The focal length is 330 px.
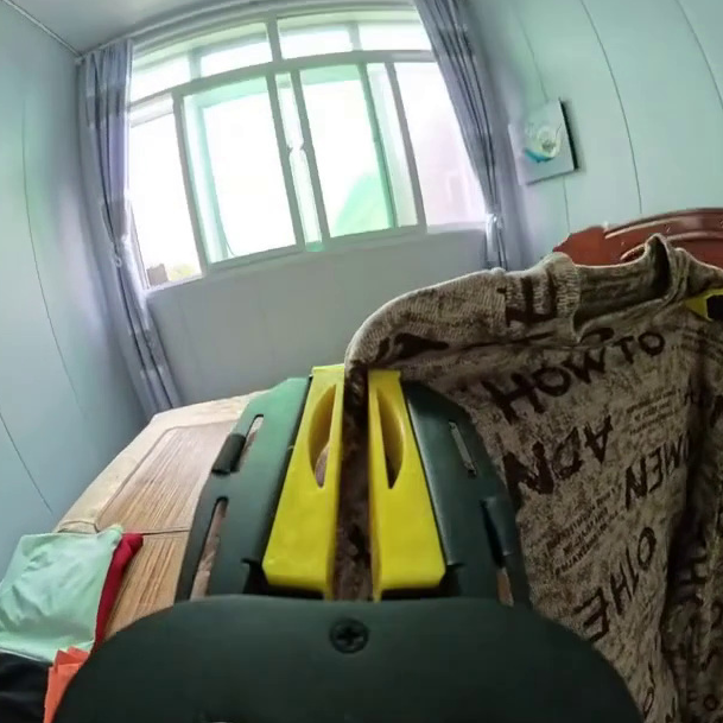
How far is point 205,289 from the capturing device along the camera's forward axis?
242.4 centimetres

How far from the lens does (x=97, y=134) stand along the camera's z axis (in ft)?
5.765

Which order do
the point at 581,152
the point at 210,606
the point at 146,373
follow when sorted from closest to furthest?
1. the point at 210,606
2. the point at 581,152
3. the point at 146,373

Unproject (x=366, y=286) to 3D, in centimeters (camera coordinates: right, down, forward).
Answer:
(4.0, -60.4, 266.4)

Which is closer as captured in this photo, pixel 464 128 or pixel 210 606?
pixel 210 606

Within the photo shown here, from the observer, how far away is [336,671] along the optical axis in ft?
0.128

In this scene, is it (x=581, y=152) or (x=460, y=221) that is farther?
(x=460, y=221)

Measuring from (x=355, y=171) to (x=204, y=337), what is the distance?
1.825 m

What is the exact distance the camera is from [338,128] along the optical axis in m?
2.404

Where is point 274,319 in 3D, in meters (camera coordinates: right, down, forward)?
(-0.684, -0.333, 2.587)

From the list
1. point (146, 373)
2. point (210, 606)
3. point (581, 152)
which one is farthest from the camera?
point (146, 373)

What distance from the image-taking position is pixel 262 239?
251.9 cm

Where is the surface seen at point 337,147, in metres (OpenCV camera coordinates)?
(-0.184, -1.759, 2.445)

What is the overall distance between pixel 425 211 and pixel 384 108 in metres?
0.992

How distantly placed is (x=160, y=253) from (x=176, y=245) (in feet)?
0.477

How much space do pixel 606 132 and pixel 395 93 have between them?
67.98 inches

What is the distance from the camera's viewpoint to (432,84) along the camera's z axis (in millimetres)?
2402

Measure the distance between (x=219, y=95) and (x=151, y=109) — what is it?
1.926 ft

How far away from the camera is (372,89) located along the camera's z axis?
2.345 meters

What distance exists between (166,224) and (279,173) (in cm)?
99.0

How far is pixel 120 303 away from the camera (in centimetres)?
218.8

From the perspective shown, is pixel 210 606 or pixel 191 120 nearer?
pixel 210 606

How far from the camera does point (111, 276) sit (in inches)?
83.49
